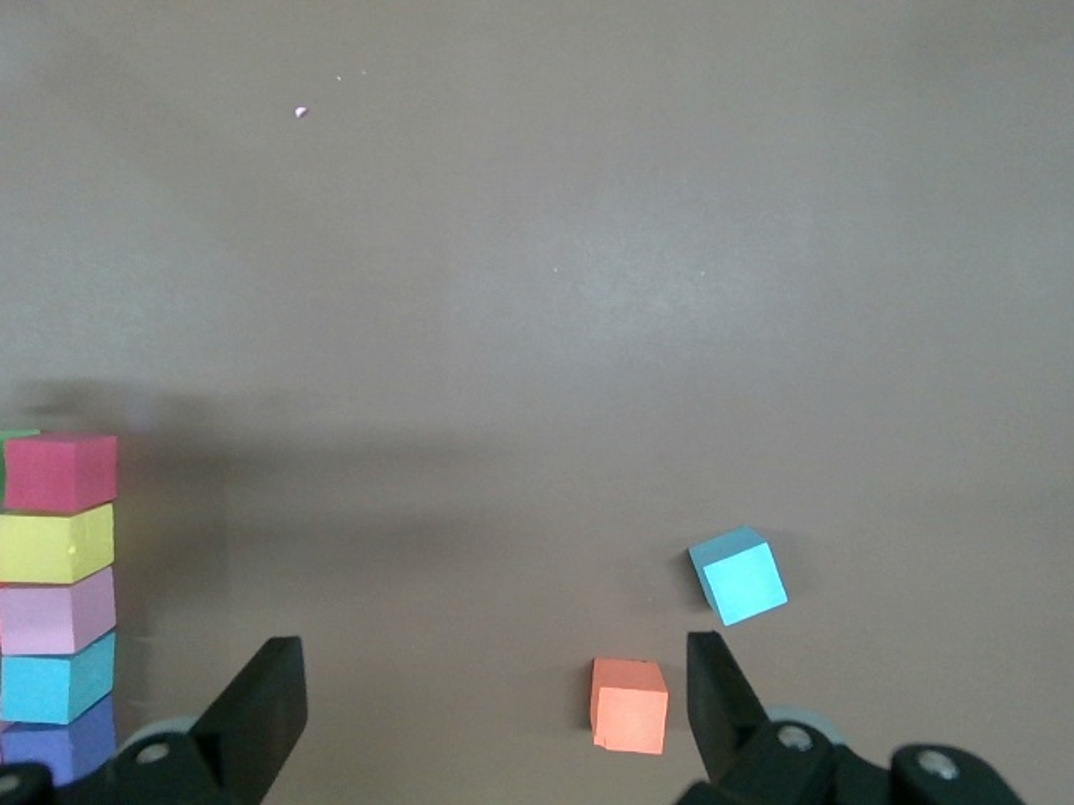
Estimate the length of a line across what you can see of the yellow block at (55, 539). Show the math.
Physical size ≈ 6.0 cm
Edges: (54, 515), (59, 582)
Size in pixels = sqrt((59 - 54)^2 + (582 - 515)^2) = 67 px
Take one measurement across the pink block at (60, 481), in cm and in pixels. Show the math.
Physical size ≈ 6.8 cm
Edges: (60, 433), (60, 512)
Size in pixels = 512 - 433 = 79 px
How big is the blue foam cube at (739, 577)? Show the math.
Physical size ≈ 7.3 cm
Edges: (723, 535), (754, 614)
Size in pixels = sqrt((754 - 723)^2 + (614 - 535)^2) = 85 px
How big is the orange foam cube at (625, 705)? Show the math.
Physical size ≈ 6.8 cm
Edges: (592, 703), (667, 709)
Size in pixels = sqrt((667 - 592)^2 + (709 - 703)^2) = 75 px
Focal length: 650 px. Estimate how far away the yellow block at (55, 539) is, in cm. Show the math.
Depth = focal length * physical size / size in pixels = 650 * 6.0 / 67 = 58.2 cm
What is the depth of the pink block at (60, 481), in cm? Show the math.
Depth = focal length * physical size / size in pixels = 650 * 6.8 / 79 = 55.9 cm
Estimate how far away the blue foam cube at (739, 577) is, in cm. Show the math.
Depth = focal length * physical size / size in pixels = 650 * 7.3 / 85 = 55.8 cm
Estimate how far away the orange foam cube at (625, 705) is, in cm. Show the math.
Depth = focal length * physical size / size in pixels = 650 * 6.8 / 75 = 58.9 cm
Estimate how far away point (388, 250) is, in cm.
59.5
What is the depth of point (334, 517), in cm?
61.6
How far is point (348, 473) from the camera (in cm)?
61.2
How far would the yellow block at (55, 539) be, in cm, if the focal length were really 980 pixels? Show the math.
Depth = focal length * physical size / size in pixels = 980 * 6.0 / 67 = 87.8 cm
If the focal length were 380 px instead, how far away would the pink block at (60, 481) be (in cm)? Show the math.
Depth = focal length * physical size / size in pixels = 380 * 6.8 / 79 = 32.7 cm
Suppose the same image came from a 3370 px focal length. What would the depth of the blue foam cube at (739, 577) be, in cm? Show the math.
Depth = focal length * physical size / size in pixels = 3370 * 7.3 / 85 = 289.4 cm
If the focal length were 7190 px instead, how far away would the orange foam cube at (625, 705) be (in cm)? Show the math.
Depth = focal length * physical size / size in pixels = 7190 * 6.8 / 75 = 651.9 cm
